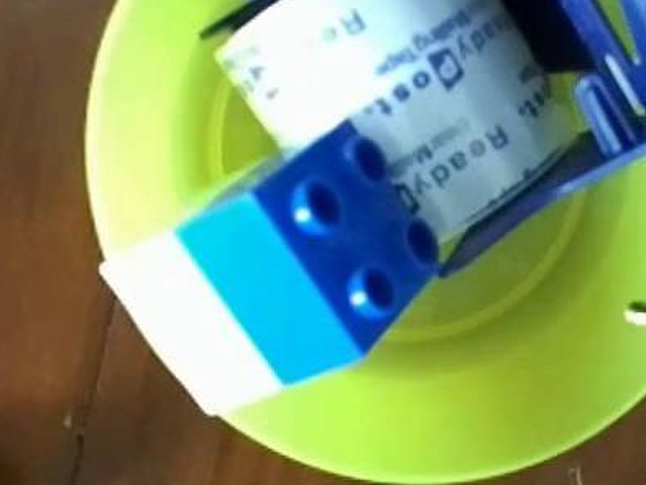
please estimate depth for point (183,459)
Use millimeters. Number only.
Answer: 272
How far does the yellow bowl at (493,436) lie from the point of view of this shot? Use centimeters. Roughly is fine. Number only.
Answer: 24
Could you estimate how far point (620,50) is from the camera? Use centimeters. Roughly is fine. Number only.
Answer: 20
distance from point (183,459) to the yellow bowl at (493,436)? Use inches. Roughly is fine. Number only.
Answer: 3
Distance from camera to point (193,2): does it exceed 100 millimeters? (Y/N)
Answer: Y
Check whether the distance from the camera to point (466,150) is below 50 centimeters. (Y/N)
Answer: Y
